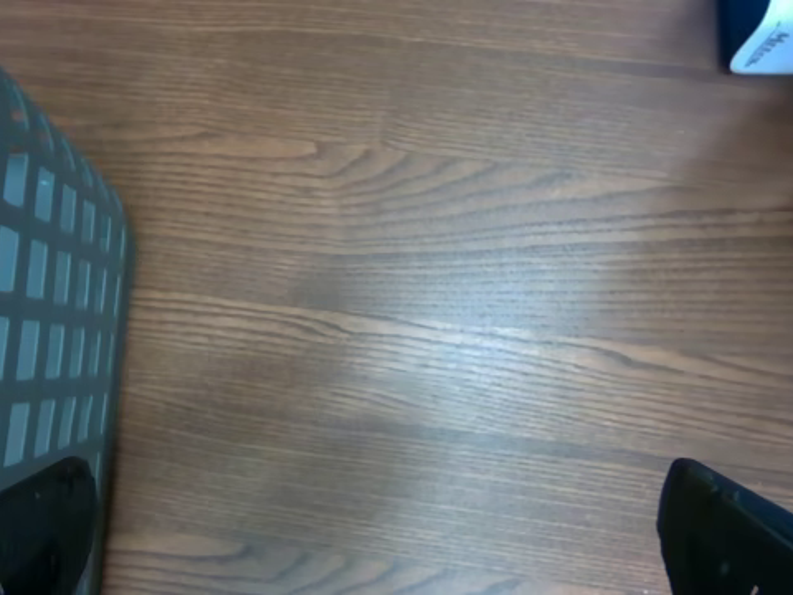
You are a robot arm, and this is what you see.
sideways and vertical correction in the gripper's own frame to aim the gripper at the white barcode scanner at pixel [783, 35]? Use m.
Right by 0.276 metres, up by 0.074 metres.
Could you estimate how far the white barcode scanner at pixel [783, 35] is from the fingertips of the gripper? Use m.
0.433 metres.
